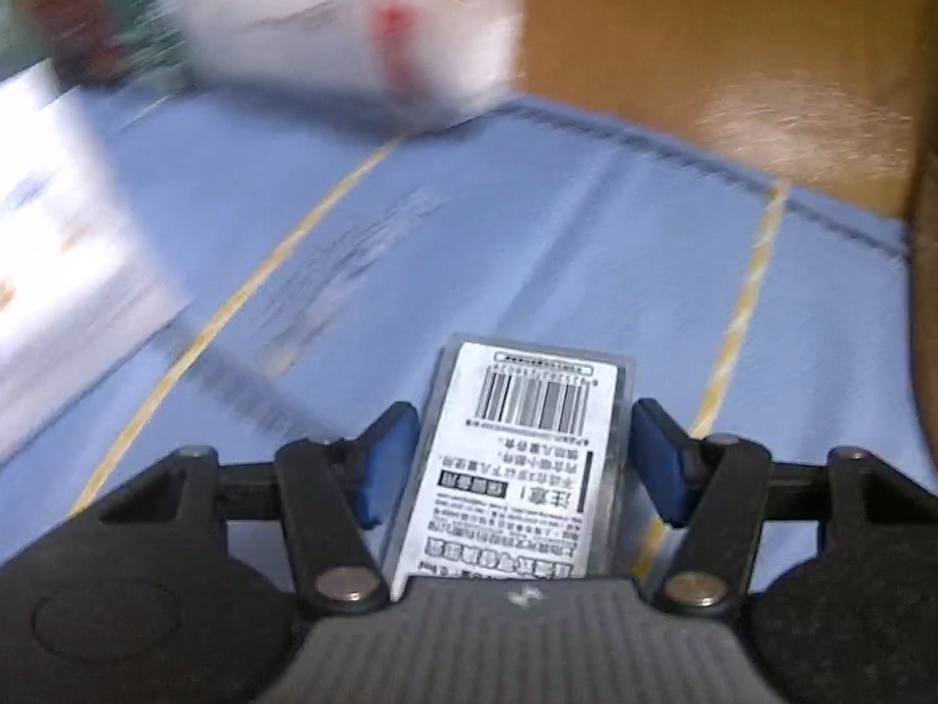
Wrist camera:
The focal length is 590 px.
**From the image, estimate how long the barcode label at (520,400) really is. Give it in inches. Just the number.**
1.1

